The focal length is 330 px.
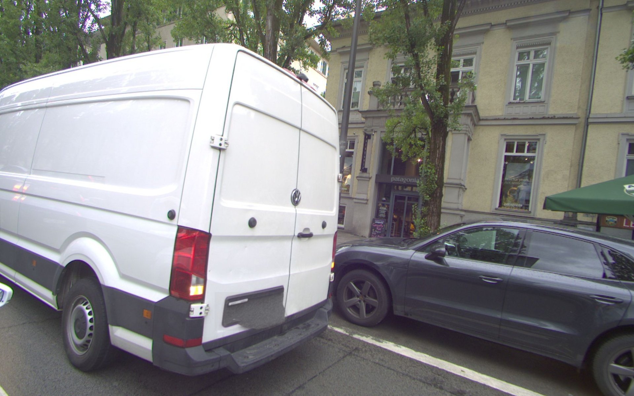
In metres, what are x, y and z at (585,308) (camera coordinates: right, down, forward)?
(2.63, 0.96, 3.21)

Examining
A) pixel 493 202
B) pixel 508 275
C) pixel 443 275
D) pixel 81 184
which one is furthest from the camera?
pixel 493 202

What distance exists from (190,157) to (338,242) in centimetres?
196

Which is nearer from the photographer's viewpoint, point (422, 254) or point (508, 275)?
point (508, 275)

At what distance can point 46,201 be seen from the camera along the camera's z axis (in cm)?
303

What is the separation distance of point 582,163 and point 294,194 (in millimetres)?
14098

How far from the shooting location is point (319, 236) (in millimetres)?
3060

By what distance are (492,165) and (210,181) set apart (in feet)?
47.3

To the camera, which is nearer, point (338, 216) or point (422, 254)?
point (338, 216)

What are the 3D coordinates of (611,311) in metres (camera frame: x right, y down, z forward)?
(2.76, 0.95, 3.07)

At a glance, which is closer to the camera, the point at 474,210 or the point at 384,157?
the point at 474,210

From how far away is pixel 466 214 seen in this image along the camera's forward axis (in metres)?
14.2

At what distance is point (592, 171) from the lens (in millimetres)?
12134

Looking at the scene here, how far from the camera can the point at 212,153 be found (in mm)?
2092

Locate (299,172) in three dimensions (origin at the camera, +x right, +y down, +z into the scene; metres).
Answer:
(-0.16, -0.28, 2.76)

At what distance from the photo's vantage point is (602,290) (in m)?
3.15

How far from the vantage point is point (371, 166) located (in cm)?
1497

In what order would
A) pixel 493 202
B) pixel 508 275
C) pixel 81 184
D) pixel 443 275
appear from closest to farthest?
pixel 81 184, pixel 508 275, pixel 443 275, pixel 493 202

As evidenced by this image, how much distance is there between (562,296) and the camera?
3284mm

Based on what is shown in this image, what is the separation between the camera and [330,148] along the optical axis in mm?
3255

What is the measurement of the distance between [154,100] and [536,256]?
13.3 ft

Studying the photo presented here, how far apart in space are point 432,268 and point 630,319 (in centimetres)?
176

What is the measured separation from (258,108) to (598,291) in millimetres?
3568
